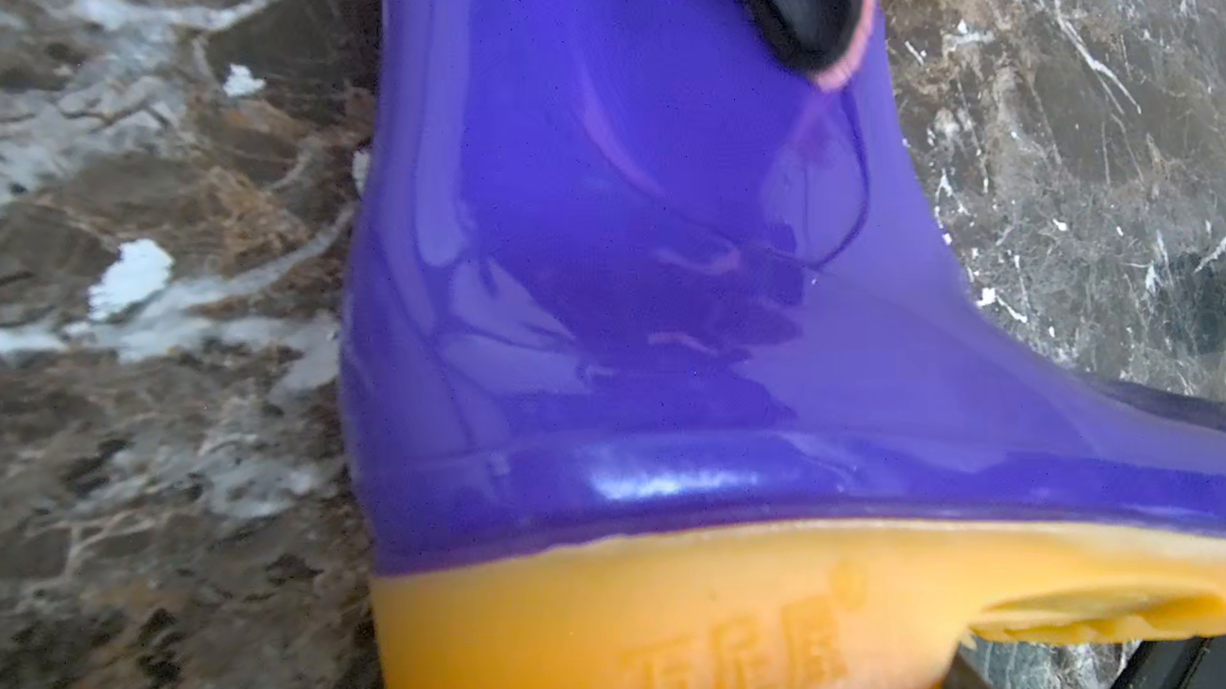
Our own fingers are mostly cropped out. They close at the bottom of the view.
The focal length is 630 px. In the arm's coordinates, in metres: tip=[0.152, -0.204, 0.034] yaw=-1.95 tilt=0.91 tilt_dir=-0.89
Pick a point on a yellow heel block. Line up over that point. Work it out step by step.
Yellow heel block: at (649, 685)
Spot straight below the gripper: (650, 668)
Gap right in the image ≈ -0.018 m
Gap up in the image ≈ 0.006 m, after correcting for the viewing angle (in raw pixels, the point is below the landing spot)
Image right, in the arm's axes = (cos(yaw), sin(yaw)) = (cos(-1.95), sin(-1.95)) = (-0.370, -0.929)
Image up, in the arm's axes = (-sin(yaw), cos(yaw)) = (0.929, -0.370)
Move = gap right × image right + gap up × image up = -0.018 × (-0.370, -0.929) + 0.006 × (0.929, -0.370) = (0.012, 0.015) m
Goal = tip + move = (0.152, -0.204) + (0.012, 0.015) = (0.164, -0.189) m
Distance to move = √(0.012² + 0.015²) = 0.019 m
Lined up before the move (within 0.02 m)? 0.019 < 0.02, so yes
